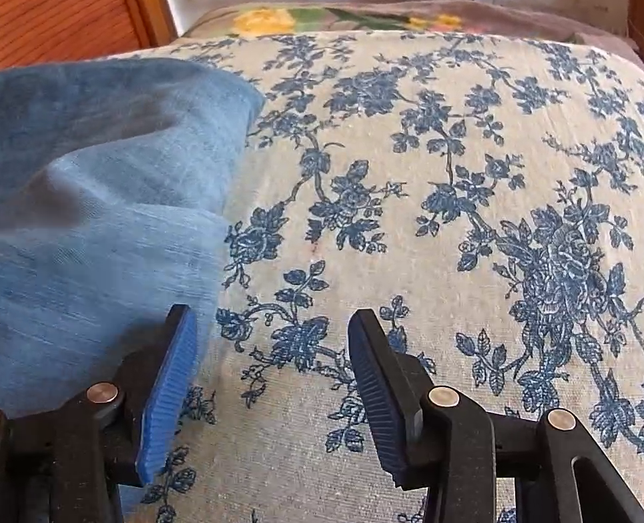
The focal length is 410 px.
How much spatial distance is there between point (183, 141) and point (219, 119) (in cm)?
3.0

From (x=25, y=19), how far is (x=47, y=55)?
12.2 cm

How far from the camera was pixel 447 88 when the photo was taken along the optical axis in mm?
247

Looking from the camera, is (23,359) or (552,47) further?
(552,47)

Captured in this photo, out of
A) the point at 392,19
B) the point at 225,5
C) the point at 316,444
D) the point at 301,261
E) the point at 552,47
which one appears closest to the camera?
the point at 316,444

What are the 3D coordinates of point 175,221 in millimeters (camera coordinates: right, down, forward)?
(-49, -13, 132)

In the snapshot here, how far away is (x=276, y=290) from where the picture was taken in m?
0.163

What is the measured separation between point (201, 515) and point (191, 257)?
0.285 feet

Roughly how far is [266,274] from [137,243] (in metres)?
0.061

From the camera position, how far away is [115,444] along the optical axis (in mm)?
64

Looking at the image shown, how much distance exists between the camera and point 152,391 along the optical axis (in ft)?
0.255

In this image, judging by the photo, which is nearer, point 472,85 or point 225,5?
point 472,85

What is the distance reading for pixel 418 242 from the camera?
171 millimetres

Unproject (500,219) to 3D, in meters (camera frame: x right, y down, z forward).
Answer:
(0.081, -0.017, 0.172)

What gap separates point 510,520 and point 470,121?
0.204 m

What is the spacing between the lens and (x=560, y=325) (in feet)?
0.447

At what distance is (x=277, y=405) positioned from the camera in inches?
5.23

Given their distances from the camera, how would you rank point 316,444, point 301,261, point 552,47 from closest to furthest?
point 316,444 < point 301,261 < point 552,47

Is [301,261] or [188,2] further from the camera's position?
[188,2]

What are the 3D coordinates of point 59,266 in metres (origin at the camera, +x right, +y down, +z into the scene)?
(-0.079, 0.004, 0.106)

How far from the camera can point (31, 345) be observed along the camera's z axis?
95 millimetres

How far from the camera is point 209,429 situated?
0.128m

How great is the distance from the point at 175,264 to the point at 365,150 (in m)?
0.127
